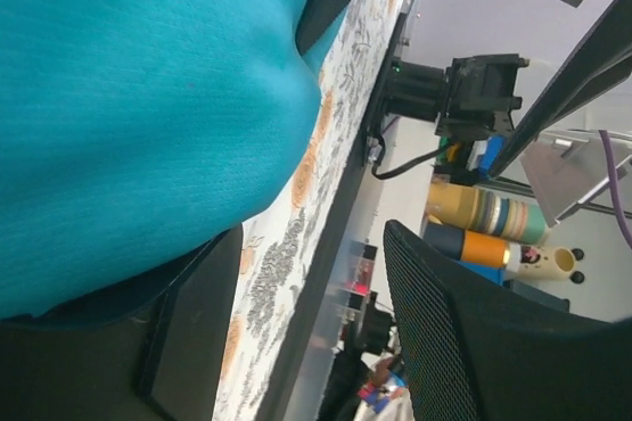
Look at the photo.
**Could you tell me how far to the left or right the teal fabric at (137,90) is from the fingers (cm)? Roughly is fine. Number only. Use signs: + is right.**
-3

